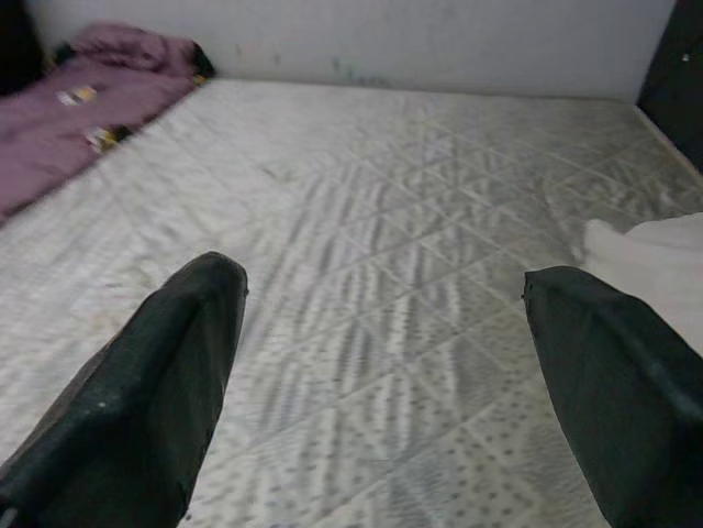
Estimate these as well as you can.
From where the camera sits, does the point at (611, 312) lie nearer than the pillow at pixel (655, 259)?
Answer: Yes.
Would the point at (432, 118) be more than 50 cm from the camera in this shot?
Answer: Yes.
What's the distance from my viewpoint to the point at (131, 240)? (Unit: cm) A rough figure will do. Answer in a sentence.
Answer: The z-distance from the camera to the point at (131, 240) is 75 cm.
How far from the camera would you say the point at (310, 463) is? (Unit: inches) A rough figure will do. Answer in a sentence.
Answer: From where the picture was taken, the point at (310, 463) is about 18 in away.
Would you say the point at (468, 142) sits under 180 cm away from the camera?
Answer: Yes.
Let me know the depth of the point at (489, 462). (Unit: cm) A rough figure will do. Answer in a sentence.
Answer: From where the picture was taken, the point at (489, 462) is about 46 cm away.
